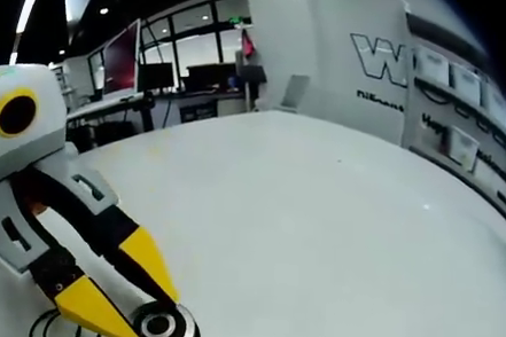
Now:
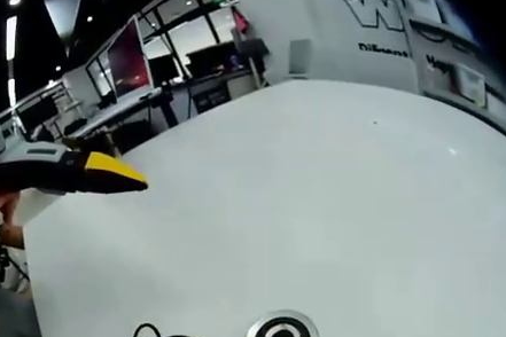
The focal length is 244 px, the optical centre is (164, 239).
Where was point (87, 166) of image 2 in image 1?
moved
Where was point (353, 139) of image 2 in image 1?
[308, 171]
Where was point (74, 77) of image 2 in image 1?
[74, 64]
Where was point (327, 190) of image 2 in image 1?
[260, 210]
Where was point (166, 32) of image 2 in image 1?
[175, 41]
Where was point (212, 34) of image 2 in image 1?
[217, 53]
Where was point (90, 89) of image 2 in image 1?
[86, 80]
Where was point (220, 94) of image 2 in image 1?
[209, 111]
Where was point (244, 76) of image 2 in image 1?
[237, 98]
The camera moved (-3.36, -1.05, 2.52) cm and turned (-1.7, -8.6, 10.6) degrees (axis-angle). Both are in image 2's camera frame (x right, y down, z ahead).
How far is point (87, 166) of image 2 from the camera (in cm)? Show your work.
Match in image 1: it moved, so can't triangulate
Depth ≈ 16.1 cm
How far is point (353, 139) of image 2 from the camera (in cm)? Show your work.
Match in image 1: (308, 171)
Lens distortion: too large to triangulate
Depth ≈ 24.6 cm
